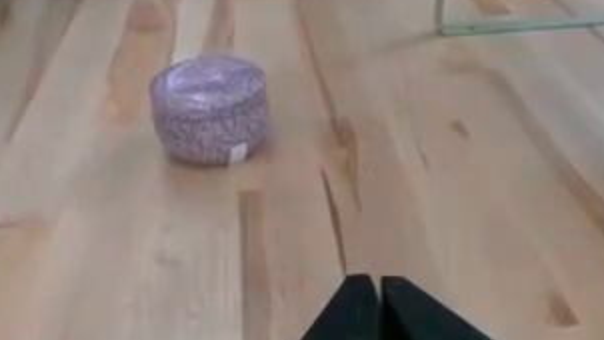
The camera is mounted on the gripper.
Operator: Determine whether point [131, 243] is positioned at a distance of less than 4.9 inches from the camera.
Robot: no
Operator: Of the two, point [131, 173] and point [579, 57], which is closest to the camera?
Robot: point [131, 173]
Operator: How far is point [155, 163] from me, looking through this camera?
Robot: 14.1 inches
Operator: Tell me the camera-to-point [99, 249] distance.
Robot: 11.8 inches
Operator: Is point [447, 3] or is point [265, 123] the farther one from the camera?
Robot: point [447, 3]
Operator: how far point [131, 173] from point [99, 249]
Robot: 2.4 inches
